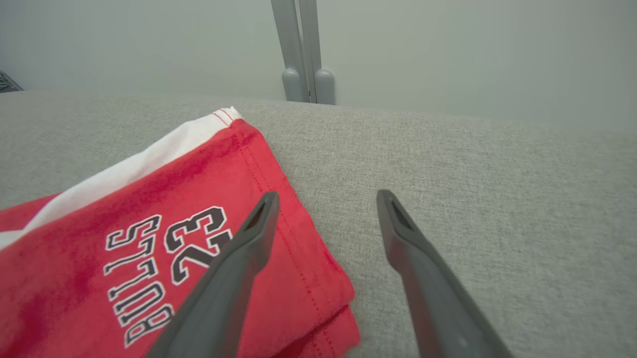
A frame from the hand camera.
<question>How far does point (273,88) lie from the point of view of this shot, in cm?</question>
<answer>Maybe 54 cm.</answer>
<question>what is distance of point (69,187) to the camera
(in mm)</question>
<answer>Its depth is about 176 mm.</answer>
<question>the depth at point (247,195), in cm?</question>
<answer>Point (247,195) sits about 14 cm away.</answer>
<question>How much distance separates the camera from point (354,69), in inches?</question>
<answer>Close to 18 in.</answer>
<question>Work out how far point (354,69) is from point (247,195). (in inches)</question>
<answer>Somewhere around 16 in.</answer>
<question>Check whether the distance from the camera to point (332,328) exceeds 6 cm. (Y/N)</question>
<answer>Y</answer>
